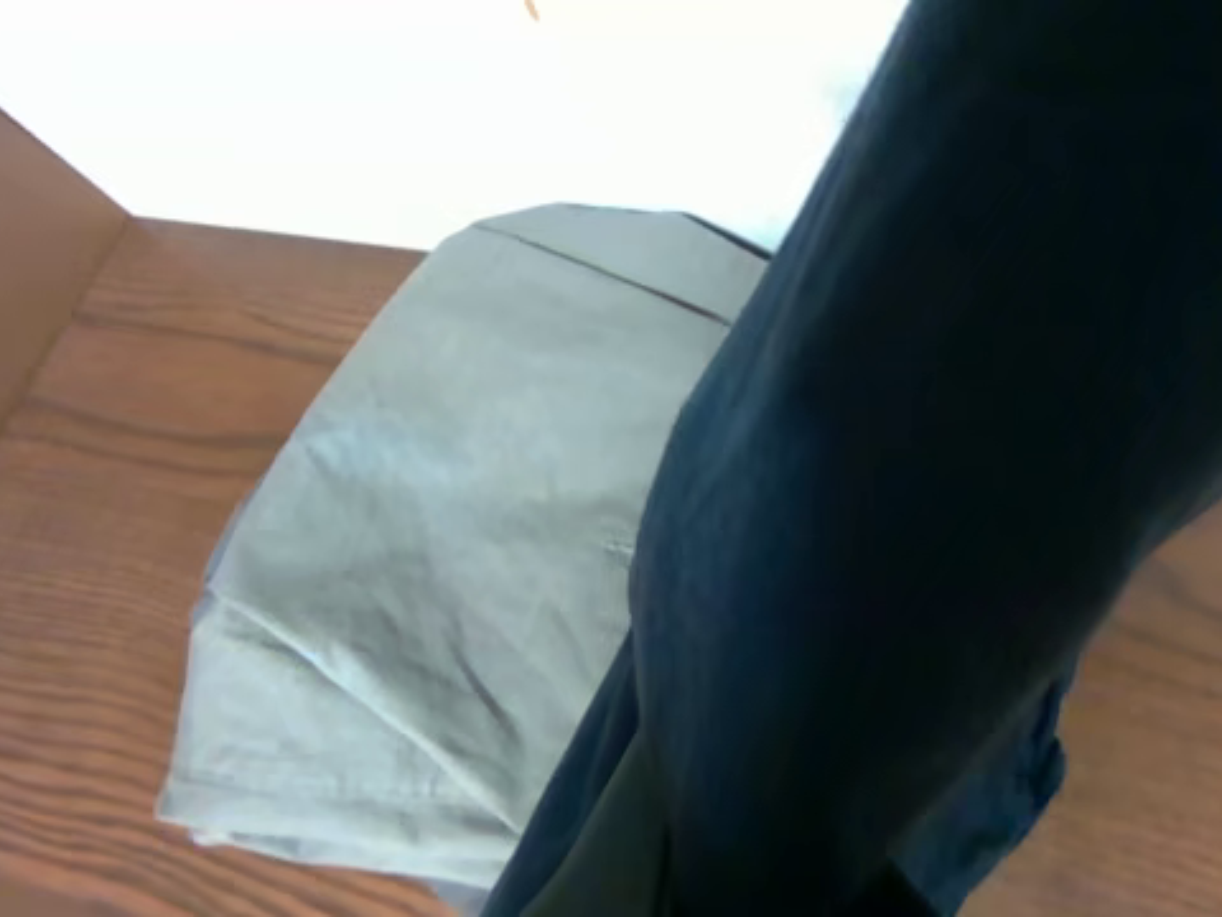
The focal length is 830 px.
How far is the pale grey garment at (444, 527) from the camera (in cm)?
33.4
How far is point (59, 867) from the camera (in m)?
0.370
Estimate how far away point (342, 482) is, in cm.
32.8
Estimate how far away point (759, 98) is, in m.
0.276
